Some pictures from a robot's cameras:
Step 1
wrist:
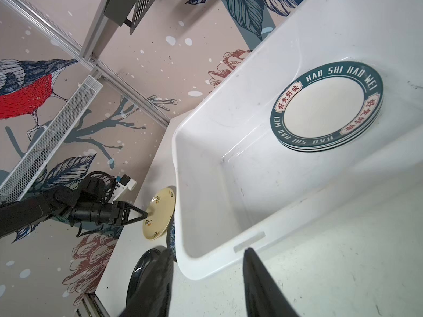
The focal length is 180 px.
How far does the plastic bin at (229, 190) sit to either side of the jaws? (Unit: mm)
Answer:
My estimate is 55 mm right.
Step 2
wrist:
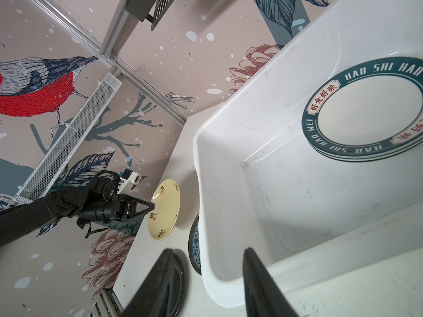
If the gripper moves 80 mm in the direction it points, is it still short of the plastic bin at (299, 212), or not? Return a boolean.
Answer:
true
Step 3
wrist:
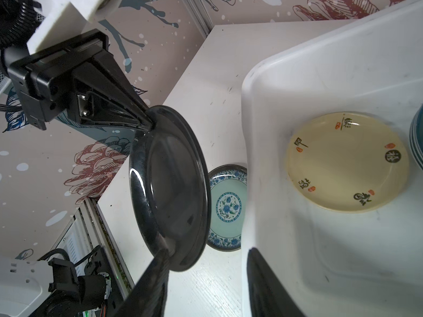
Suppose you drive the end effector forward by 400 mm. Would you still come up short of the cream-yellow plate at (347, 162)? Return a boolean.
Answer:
false
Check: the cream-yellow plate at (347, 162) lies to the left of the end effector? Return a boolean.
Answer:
false
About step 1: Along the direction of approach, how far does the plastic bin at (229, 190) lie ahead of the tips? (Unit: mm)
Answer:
278 mm along the approach axis.
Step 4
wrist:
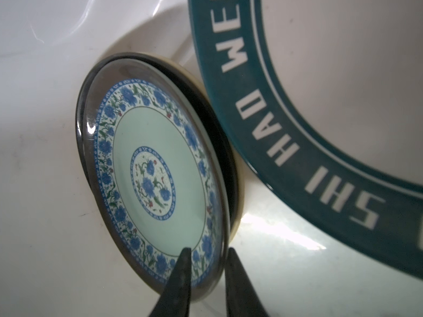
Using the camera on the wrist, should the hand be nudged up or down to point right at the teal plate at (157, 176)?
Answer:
Should be up.
